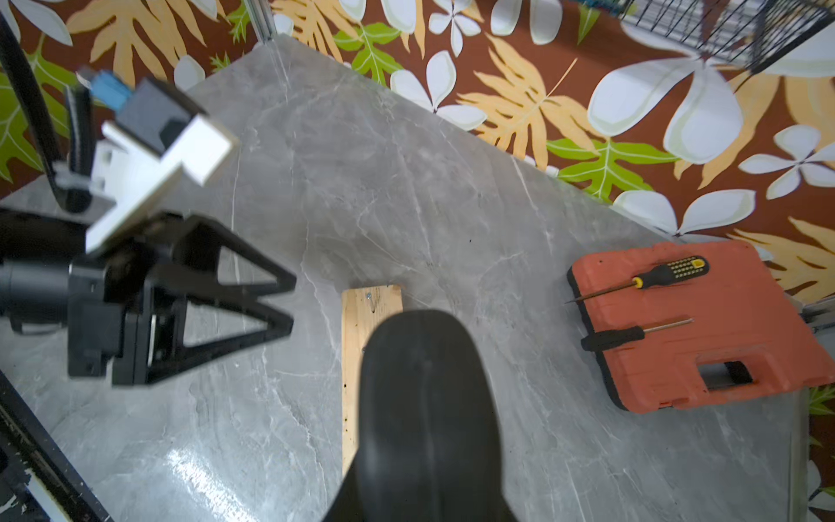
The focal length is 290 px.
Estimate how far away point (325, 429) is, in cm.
35.0
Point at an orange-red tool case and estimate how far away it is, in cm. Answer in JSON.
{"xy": [746, 330], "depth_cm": 36.7}
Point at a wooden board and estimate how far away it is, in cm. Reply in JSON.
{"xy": [372, 303], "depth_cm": 37.9}
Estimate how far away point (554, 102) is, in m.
0.482
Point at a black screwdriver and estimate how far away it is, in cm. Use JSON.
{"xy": [691, 267], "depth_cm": 37.5}
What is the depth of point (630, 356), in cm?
35.0
